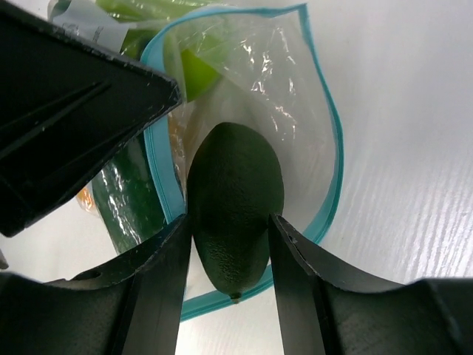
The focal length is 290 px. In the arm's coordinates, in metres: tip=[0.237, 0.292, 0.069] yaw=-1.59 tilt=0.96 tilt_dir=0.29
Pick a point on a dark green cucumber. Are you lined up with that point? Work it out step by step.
Dark green cucumber: at (129, 196)
Going straight down, the gripper lands at: (229, 219)
Error right in the picture ≈ -0.046 m
Error up in the picture ≈ 0.012 m
Picture right, in the arm's axes = (cos(yaw), sin(yaw)) = (cos(-1.59), sin(-1.59)) = (-0.019, -1.000)
Picture up, in the arm's axes = (-sin(yaw), cos(yaw)) = (1.000, -0.019)
Move = error right × picture right + error up × picture up = -0.046 × (-0.019, -1.000) + 0.012 × (1.000, -0.019) = (0.013, 0.046) m
Goal = tip + move = (0.237, 0.292) + (0.013, 0.046) = (0.250, 0.338) m
Length of the move = √(0.013² + 0.046²) = 0.048 m
Lined up (within 0.02 m)? 0.048 ≥ 0.02, so no
